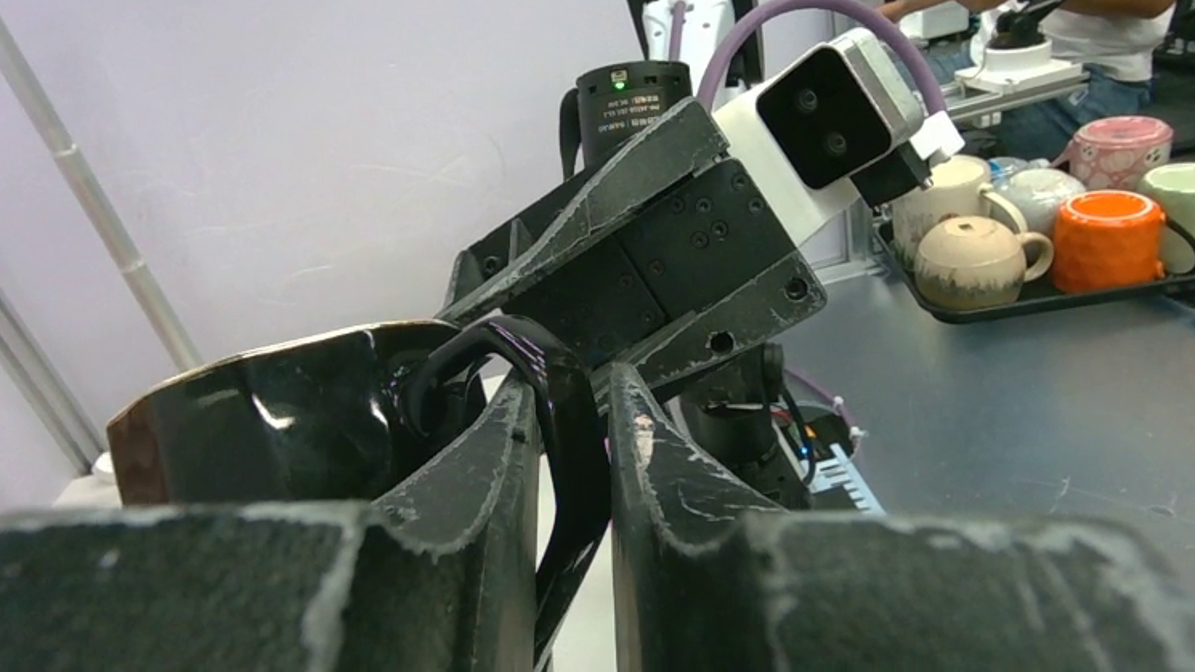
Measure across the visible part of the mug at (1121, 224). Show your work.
True span ≈ 9.4 cm
Edges: (1117, 191), (1129, 283)
Span in pixels = √((1129 - 1117)² + (283 - 191)²) = 93 px
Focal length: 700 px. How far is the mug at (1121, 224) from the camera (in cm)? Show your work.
Distance = focal length × true span / span in pixels = 700 × 9.4 / 93 = 70.8 cm
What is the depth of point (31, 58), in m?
0.688
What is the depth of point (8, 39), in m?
0.551
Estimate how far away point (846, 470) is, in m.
0.575
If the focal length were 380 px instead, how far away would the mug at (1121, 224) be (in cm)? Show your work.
Distance = focal length × true span / span in pixels = 380 × 9.4 / 93 = 38.4 cm
